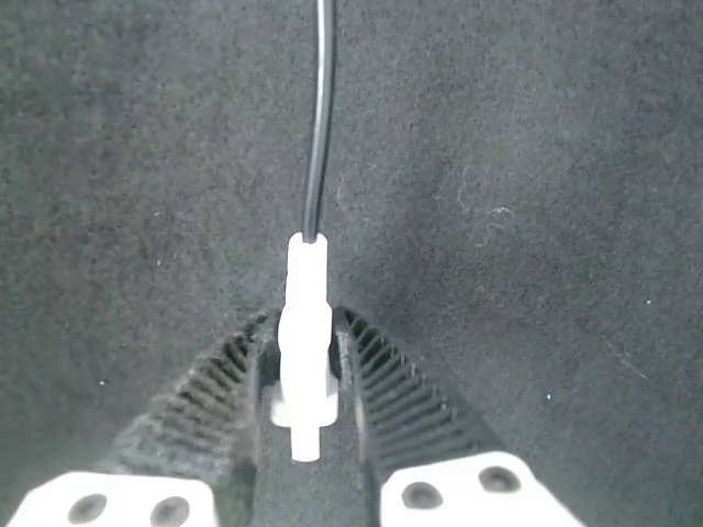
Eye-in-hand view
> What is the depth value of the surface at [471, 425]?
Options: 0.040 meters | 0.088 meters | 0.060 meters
0.088 meters
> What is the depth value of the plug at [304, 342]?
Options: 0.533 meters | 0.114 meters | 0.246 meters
0.114 meters
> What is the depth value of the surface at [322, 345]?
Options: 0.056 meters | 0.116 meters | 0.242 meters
0.116 meters
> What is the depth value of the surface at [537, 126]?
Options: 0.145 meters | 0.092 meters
0.145 meters
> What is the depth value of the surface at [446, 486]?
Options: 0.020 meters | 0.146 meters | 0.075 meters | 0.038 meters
0.075 meters
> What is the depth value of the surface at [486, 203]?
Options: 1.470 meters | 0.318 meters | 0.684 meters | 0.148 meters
0.148 meters
